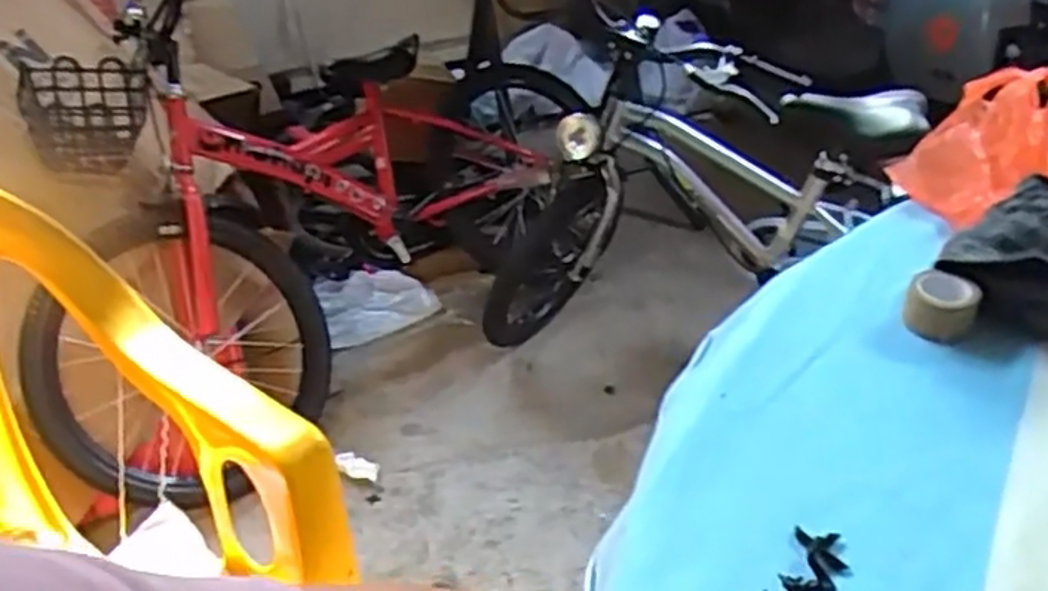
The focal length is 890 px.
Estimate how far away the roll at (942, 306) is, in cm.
51.3
